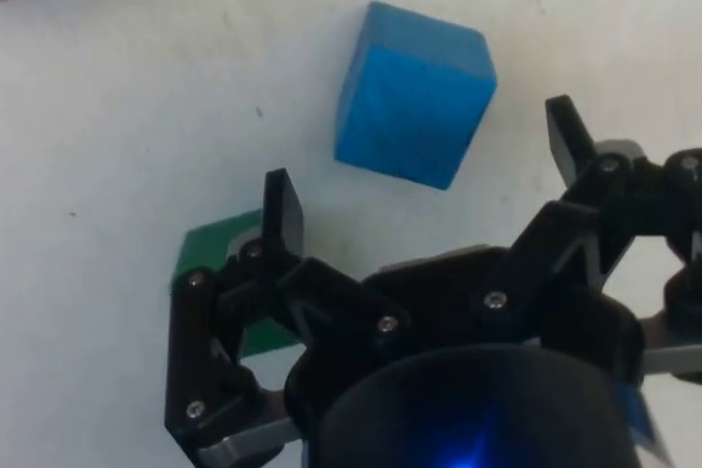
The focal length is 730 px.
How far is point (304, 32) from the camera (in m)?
0.310
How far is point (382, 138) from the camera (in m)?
0.282
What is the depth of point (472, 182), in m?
0.349
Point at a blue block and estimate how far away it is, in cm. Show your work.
Pixel: (414, 95)
Opposite edges: (393, 176), (439, 20)
Size in pixels = sqrt((439 - 393)^2 + (176 - 20)^2) = 163 px
True size ≈ 6.6 cm
Distance = focal length * true size / size in pixels = 730 * 6.6 / 163 = 29.6 cm
